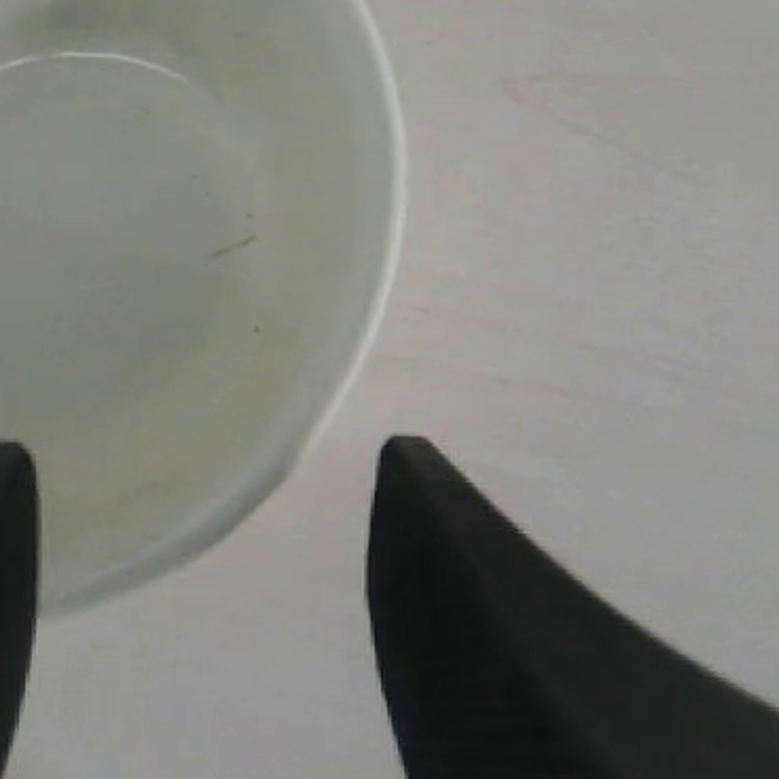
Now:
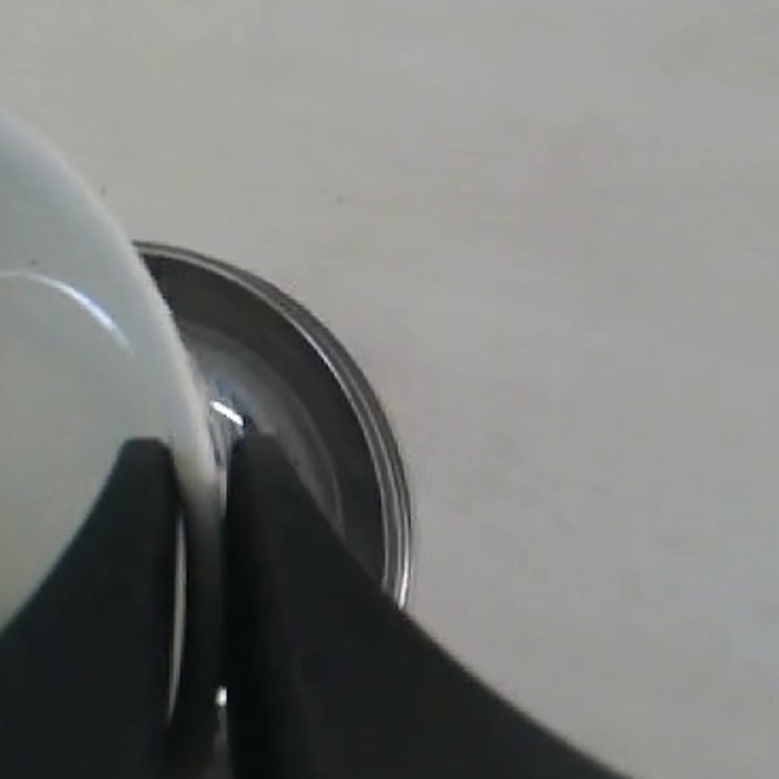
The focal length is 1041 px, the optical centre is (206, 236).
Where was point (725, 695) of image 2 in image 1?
out of view
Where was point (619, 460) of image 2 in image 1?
out of view
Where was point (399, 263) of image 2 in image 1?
out of view
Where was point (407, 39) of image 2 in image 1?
out of view
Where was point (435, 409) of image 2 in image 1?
out of view
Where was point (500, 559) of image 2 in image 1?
out of view
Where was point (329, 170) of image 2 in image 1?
out of view
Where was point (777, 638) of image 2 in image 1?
out of view
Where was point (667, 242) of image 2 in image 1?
out of view
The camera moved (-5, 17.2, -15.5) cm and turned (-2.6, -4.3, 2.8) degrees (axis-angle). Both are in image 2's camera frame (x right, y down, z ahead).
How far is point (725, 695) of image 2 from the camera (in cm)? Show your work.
Match in image 1: out of view, so can't triangulate
Estimated depth: about 26.3 cm
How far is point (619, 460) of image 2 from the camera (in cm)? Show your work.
Match in image 1: out of view, so can't triangulate
Estimated depth: about 28.1 cm
